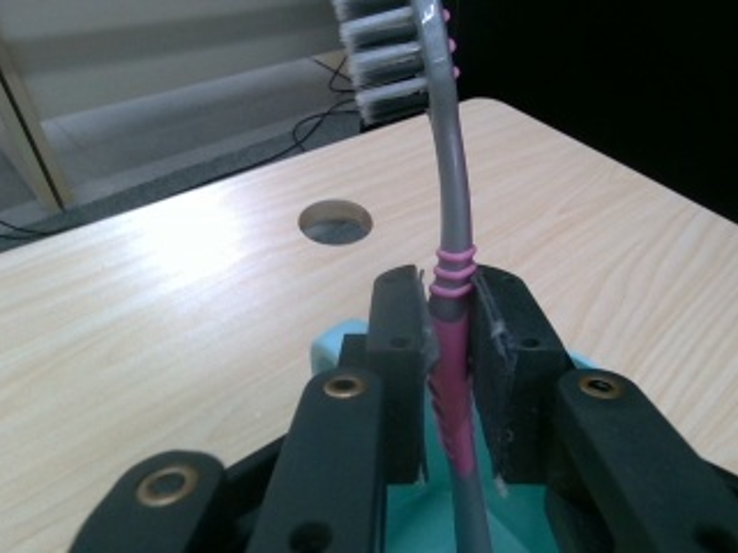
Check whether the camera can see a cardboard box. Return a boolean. false
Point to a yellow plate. I can't tell, because I don't see any yellow plate.
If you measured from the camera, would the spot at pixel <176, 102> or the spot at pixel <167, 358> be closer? the spot at pixel <167, 358>
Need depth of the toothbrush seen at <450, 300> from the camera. 9.7cm
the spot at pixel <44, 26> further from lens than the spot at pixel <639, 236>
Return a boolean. true
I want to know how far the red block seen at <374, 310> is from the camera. This image doesn't seem to have a red block in it.
